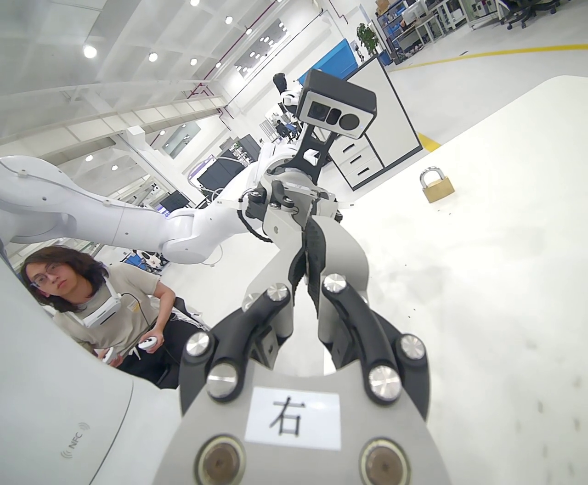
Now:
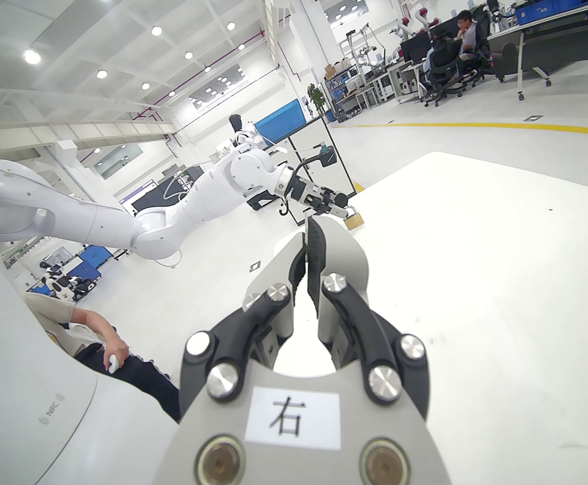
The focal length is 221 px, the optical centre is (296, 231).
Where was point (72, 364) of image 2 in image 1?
[101, 381]
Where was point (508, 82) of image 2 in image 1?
out of view
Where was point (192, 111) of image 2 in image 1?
[239, 80]
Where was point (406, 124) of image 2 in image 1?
[488, 52]
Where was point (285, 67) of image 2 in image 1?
[329, 10]
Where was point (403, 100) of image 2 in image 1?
[477, 25]
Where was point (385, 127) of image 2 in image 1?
[456, 61]
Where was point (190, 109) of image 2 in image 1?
[237, 78]
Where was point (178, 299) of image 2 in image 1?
[238, 268]
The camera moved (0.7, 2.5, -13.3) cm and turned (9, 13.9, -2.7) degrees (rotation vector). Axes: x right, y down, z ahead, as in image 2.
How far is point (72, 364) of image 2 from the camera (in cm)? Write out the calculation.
Same point in image 1: (101, 381)
Lens distortion: too large to triangulate
Depth ~ 30.1 cm
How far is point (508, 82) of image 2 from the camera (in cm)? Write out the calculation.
Same point in image 1: out of view, so can't triangulate
Depth ~ 262.9 cm
